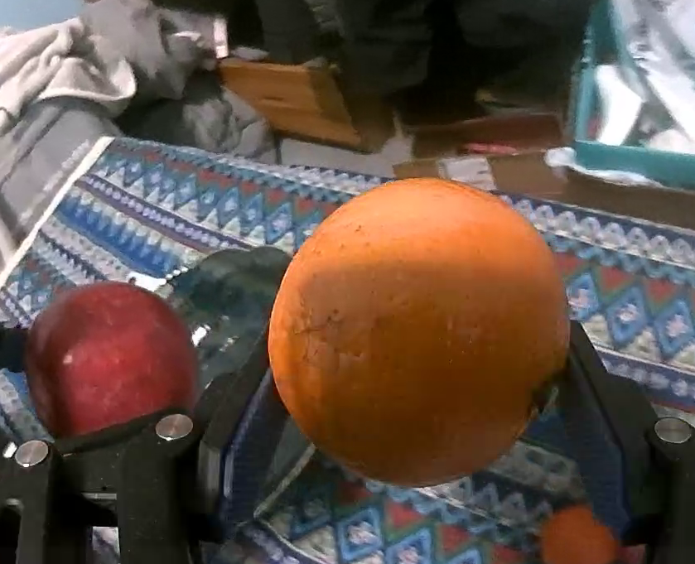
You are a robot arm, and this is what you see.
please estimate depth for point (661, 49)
Point (661, 49) has a depth from the camera of 398 mm.
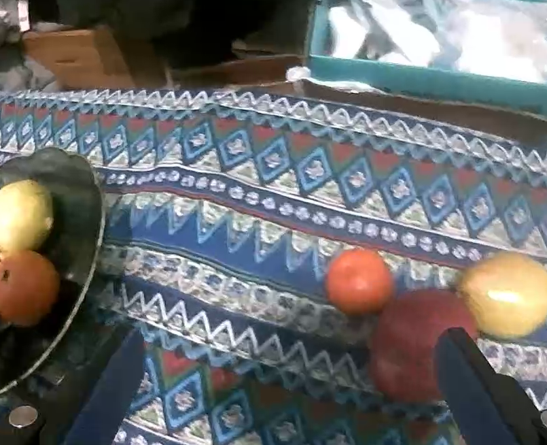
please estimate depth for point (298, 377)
Point (298, 377) has a depth from the camera of 277 mm.
